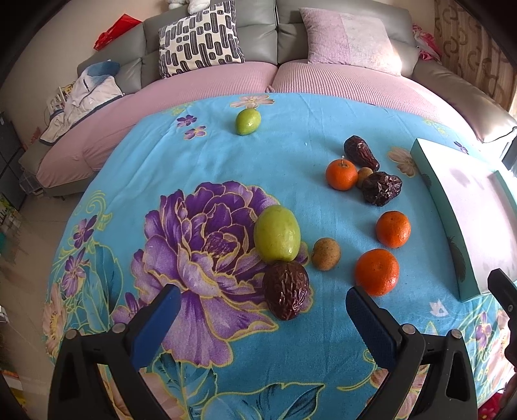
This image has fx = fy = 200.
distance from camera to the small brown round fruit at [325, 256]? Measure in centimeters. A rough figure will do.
15 cm
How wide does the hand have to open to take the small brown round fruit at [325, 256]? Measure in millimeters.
23 mm
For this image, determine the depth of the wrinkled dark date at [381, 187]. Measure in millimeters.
168 mm
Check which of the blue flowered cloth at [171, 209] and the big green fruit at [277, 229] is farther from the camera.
the blue flowered cloth
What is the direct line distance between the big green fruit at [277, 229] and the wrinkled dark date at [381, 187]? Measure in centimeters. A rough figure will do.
11 cm
